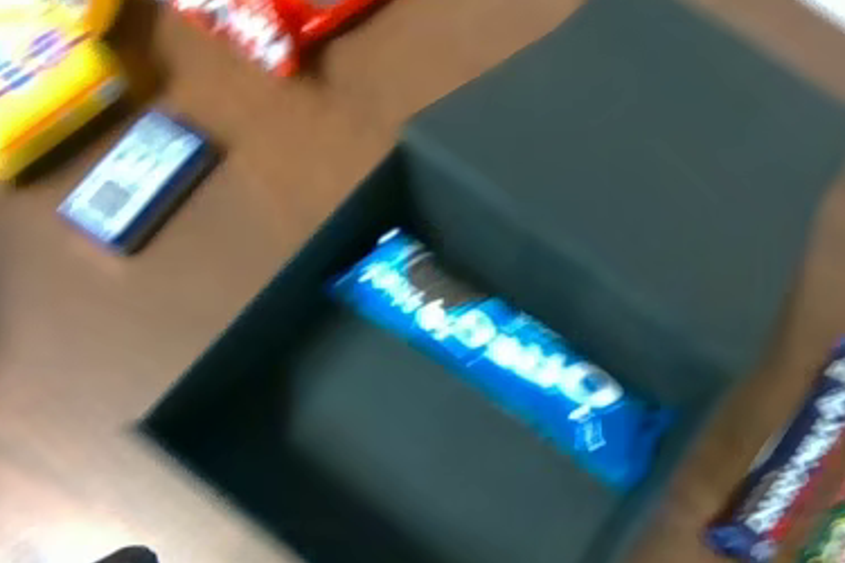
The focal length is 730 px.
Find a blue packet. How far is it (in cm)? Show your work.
Location: (454, 323)
Edges: (363, 259), (651, 456)
Size in the image = √((651 - 363)² + (456 - 259)²) = 349 px
Actual size ≈ 17.4 cm
Distance from the camera = focal length · actual size / size in the image = 730 · 17.4 / 349 = 36.4 cm
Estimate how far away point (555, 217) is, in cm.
35.1
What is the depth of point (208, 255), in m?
0.408
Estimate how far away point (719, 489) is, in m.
0.397
